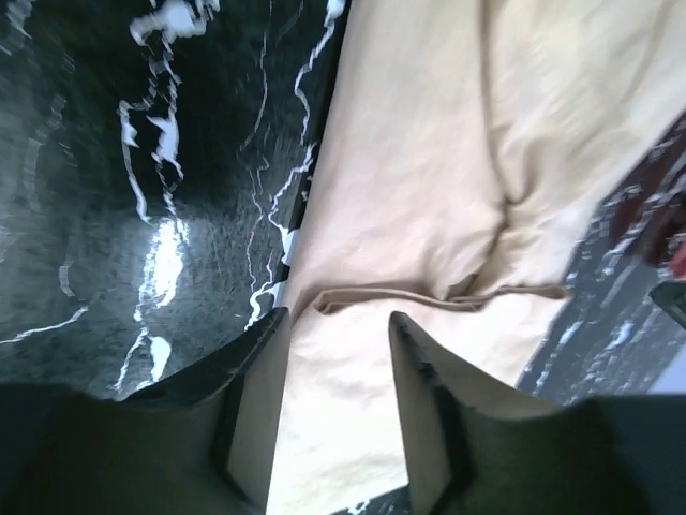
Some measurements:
Q1. Work out how far the gripper fingertips are from the tan cloth near (487, 120). (Unit: centimetres) Answer in JSON.
A1. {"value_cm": 13.3}

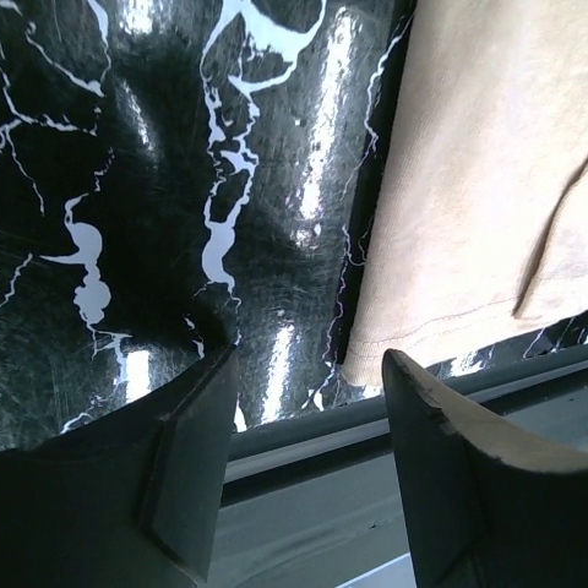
Q2. Work out how far the gripper fingertips are from the tan cloth near (544, 196). (Unit: centimetres) Answer in JSON.
A2. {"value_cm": 11.1}

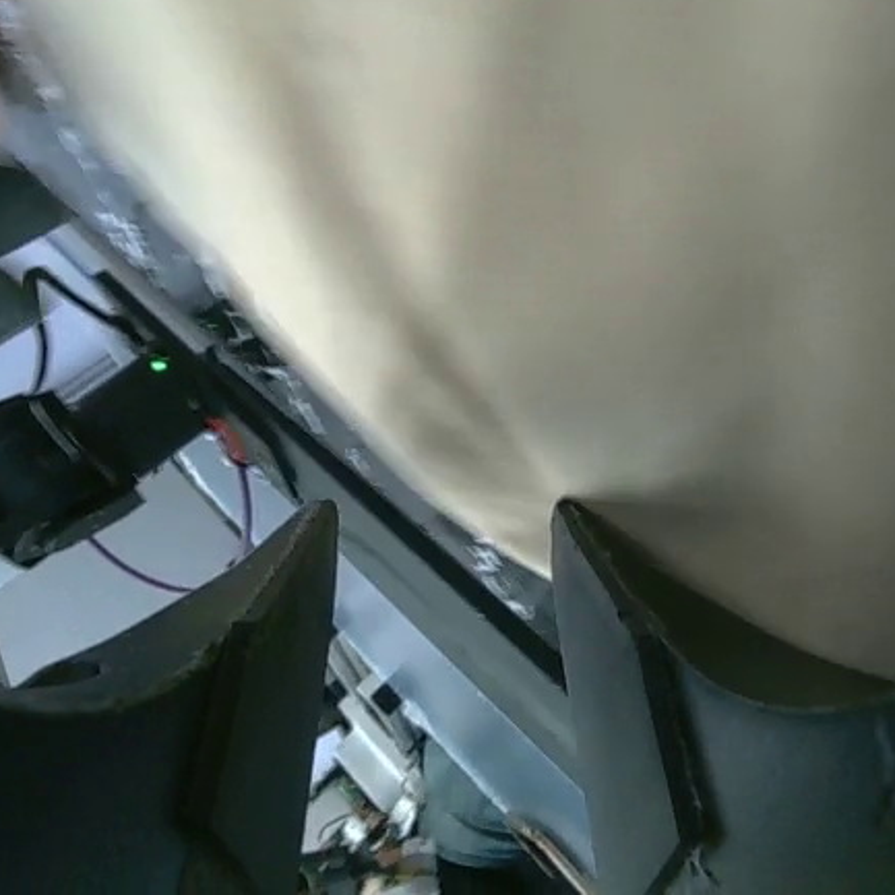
Q3. Work out how far the gripper fingertips are from the tan cloth near (676, 213). (Unit: centimetres) Answer in JSON.
A3. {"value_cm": 7.1}

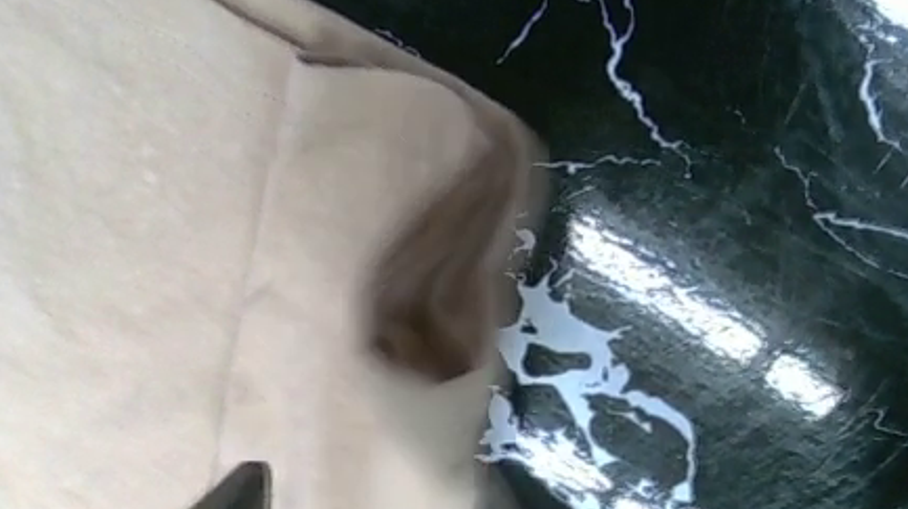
Q4. Work out how far the gripper fingertips are from the tan cloth near (53, 220). (Unit: centimetres) Answer in JSON.
A4. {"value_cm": 14.5}

